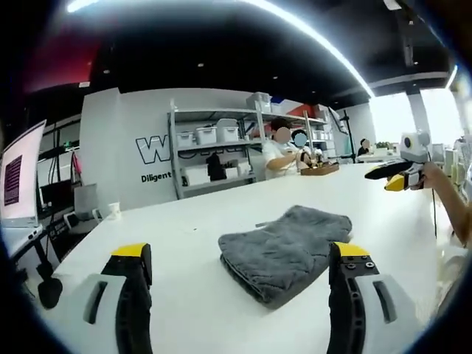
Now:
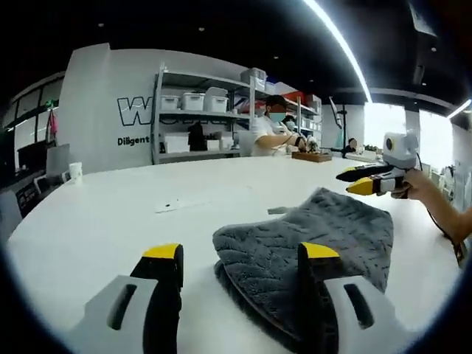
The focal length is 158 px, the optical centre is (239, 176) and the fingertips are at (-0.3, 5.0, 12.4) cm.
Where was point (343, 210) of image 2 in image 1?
[306, 219]
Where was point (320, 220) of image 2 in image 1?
[286, 227]
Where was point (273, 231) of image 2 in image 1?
[252, 236]
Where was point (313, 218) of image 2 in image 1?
[281, 227]
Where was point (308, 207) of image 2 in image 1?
[282, 220]
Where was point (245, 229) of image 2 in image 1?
[235, 235]
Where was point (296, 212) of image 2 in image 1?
[272, 224]
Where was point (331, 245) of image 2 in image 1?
[281, 242]
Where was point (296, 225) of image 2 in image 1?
[269, 232]
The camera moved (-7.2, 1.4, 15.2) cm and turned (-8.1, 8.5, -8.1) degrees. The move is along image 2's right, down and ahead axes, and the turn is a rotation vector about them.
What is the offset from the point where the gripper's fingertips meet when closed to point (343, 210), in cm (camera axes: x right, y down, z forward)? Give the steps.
In image 1: (306, 219)
Lens distortion: too large to triangulate
Depth by eye ≈ 20.4 cm
Right of the camera ≈ 16.3 cm
Down from the camera ≈ 5.4 cm
Offset = (right, down, depth) − fingertips = (16.3, 5.4, 20.4) − (-0.3, 5.0, 12.4) = (16.6, 0.4, 8.0) cm
If I closed now, would that point be between the fingertips? no
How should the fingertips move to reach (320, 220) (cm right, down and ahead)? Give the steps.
In image 1: (286, 227)
Lens distortion: too large to triangulate
Depth by eye ≈ 19.1 cm
Right of the camera ≈ 11.2 cm
Down from the camera ≈ 6.0 cm
Offset = (right, down, depth) − fingertips = (11.2, 6.0, 19.1) − (-0.3, 5.0, 12.4) = (11.5, 1.0, 6.7) cm
If I closed now, would that point be between the fingertips? no
